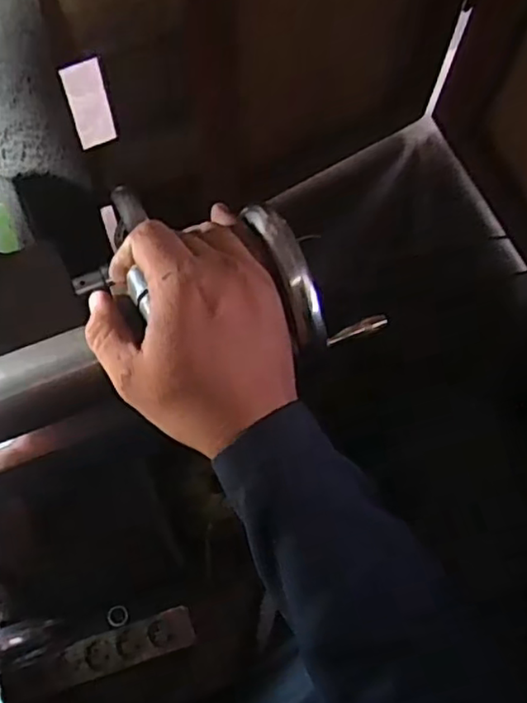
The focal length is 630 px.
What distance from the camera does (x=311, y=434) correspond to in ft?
1.086

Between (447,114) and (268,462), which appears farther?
(447,114)

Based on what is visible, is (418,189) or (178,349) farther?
(418,189)

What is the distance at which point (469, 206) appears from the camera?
1298mm

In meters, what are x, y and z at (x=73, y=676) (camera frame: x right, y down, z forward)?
(-0.254, 0.435, 0.778)

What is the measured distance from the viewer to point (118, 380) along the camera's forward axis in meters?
0.327

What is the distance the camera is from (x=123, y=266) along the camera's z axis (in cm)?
35.1

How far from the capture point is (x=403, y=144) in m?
1.384

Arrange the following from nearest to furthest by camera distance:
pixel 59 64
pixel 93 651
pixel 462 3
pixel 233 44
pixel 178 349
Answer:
pixel 178 349 → pixel 59 64 → pixel 93 651 → pixel 233 44 → pixel 462 3

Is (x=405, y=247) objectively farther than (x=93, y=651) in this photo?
Yes

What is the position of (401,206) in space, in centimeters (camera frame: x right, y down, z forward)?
(27.9, -28.5, 137.4)

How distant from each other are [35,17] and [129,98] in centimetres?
18.4

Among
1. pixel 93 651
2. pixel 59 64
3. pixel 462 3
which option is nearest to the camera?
pixel 59 64

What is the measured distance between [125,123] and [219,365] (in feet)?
1.919

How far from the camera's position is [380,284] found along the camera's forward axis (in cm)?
142.7

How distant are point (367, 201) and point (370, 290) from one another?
183 millimetres

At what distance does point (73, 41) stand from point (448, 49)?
826 millimetres

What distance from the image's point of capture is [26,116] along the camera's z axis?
690 millimetres

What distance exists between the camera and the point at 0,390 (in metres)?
0.357

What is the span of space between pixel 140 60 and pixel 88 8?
125mm

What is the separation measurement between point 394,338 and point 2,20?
102.0 cm

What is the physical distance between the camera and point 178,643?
80.6cm

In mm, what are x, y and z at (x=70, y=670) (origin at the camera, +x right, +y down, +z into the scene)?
(-259, 428, 781)
